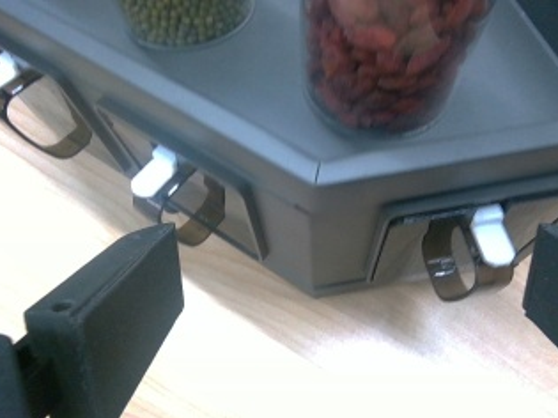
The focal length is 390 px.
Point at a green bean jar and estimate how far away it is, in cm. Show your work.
Pixel: (170, 23)
Edge pixels: (130, 23), (243, 23)
Size in pixels = 243 - 130 = 113 px
Real size ≈ 5.0 cm
Distance from the camera = focal length · real size / size in pixels = 390 · 5.0 / 113 = 17.3 cm
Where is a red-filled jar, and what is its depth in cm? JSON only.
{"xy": [385, 45], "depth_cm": 12.0}
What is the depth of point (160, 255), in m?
0.082
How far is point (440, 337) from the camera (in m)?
0.230
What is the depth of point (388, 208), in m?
0.140
